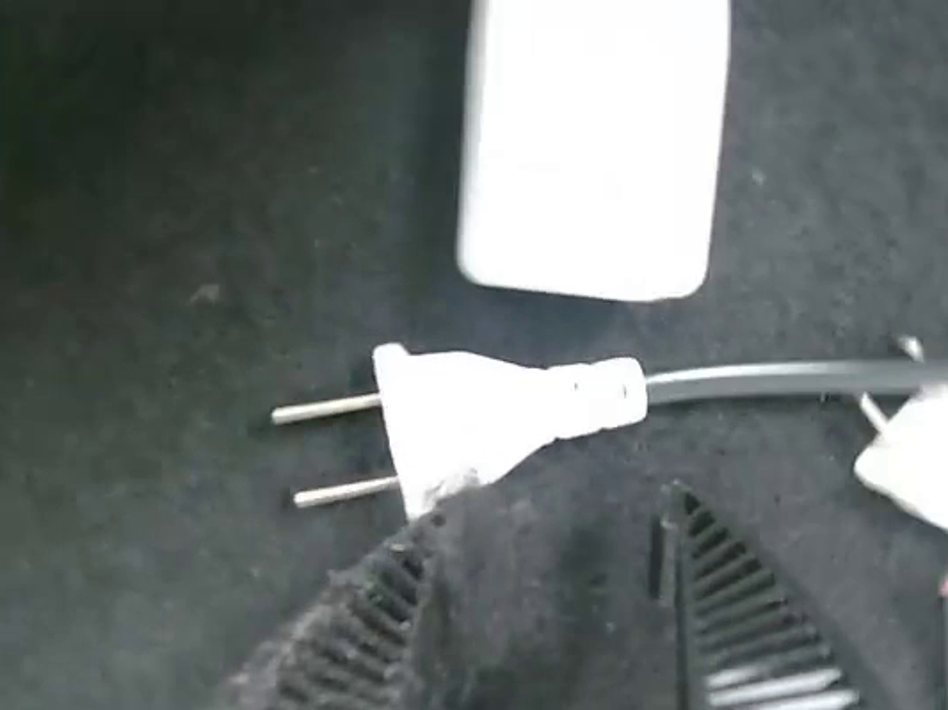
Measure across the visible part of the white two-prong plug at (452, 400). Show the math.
Real size ≈ 2.2 cm
Edge pixels: (433, 354), (488, 483)
Size in the image = √((488 - 433)² + (483 - 354)²) = 140 px
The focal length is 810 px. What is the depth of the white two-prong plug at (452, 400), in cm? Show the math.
Depth = focal length × real size / size in the image = 810 × 2.2 / 140 = 12.7 cm
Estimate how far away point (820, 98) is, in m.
0.129
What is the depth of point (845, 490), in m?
0.148
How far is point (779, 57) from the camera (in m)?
0.126
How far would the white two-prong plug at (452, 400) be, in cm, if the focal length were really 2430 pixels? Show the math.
Depth = focal length × real size / size in the image = 2430 × 2.2 / 140 = 38.2 cm
